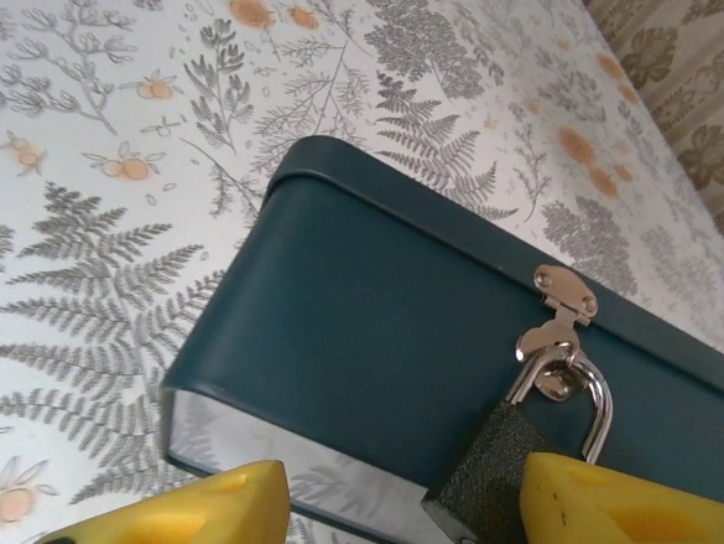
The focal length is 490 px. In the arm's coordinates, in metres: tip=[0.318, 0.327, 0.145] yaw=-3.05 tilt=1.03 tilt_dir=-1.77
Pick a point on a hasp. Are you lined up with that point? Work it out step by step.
Hasp: at (563, 298)
Spot straight below the gripper: (393, 486)
Error right in the picture: about 0.050 m
Error up in the picture: about 0.051 m
Picture right, in the arm's axes = (cos(yaw), sin(yaw)) = (cos(-3.05), sin(-3.05)) = (-0.996, -0.091)
Picture up, in the arm's axes = (-sin(yaw), cos(yaw)) = (0.091, -0.996)
Move = error right * picture right + error up * picture up = 0.050 * (-0.996, -0.091) + 0.051 * (0.091, -0.996) = (-0.045, -0.055) m
Target = tip + move = (0.318, 0.327) + (-0.045, -0.055) = (0.273, 0.272) m
Distance to move = sqrt((-0.045)^2 + (-0.055)^2) = 0.071 m
Lined up (within 0.02 m)? 0.071 >= 0.02, so no
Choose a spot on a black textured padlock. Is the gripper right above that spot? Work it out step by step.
Black textured padlock: at (495, 477)
Spot straight below the gripper: (393, 486)
Error right in the picture: about 0.018 m
Error up in the picture: about 0.000 m
Picture right, in the arm's axes = (cos(yaw), sin(yaw)) = (cos(-3.05), sin(-3.05)) = (-0.996, -0.091)
Picture up, in the arm's axes = (-sin(yaw), cos(yaw)) = (0.091, -0.996)
Move = error right * picture right + error up * picture up = 0.018 * (-0.996, -0.091) + 0.000 * (0.091, -0.996) = (-0.018, -0.002) m
Target = tip + move = (0.318, 0.327) + (-0.018, -0.002) = (0.300, 0.325) m
Distance to move = sqrt((-0.018)^2 + (-0.002)^2) = 0.018 m
Lined up (within 0.02 m)? 0.018 < 0.02, so yes
